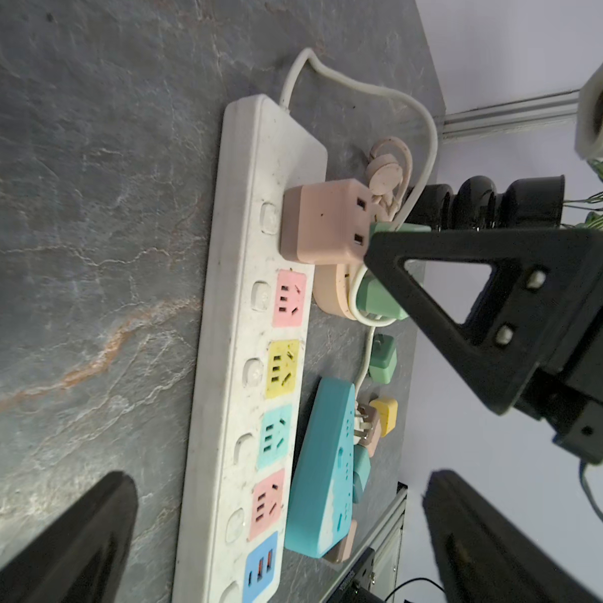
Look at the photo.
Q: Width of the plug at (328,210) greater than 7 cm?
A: Nope.
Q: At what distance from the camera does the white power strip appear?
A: 18.9 cm.
